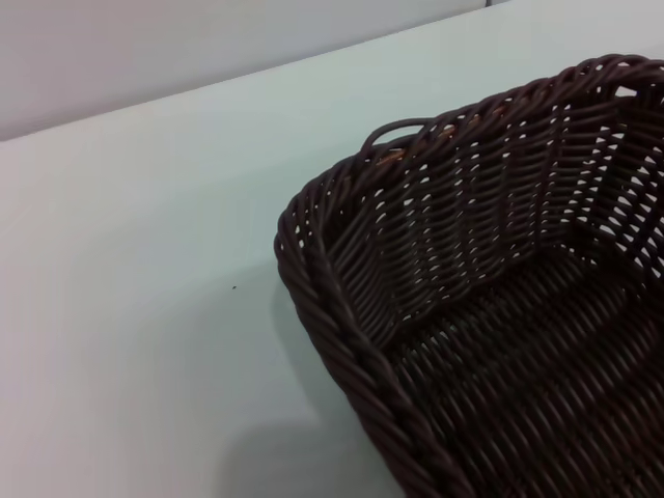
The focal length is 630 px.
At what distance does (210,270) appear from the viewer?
350mm

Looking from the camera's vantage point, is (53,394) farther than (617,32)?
No

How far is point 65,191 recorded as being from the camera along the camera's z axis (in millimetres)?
396

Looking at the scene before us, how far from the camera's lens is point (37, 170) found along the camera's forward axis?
41.0 centimetres

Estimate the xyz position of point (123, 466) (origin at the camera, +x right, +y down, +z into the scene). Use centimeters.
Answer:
(-9.0, 9.6, 28.5)

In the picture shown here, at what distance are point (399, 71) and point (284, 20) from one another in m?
0.09

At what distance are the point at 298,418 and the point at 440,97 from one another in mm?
239

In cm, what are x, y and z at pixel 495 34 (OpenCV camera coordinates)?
(12.3, -15.7, 46.0)

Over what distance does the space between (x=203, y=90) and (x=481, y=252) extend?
238 millimetres

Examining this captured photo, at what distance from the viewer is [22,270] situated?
1.175 ft

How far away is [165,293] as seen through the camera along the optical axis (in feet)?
1.12

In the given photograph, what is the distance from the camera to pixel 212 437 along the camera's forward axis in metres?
0.29

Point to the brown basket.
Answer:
(488,311)

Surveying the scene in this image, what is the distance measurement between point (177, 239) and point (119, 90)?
156 mm

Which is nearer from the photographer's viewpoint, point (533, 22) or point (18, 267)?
point (18, 267)

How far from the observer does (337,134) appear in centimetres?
40.9

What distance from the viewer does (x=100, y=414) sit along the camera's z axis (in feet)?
0.99
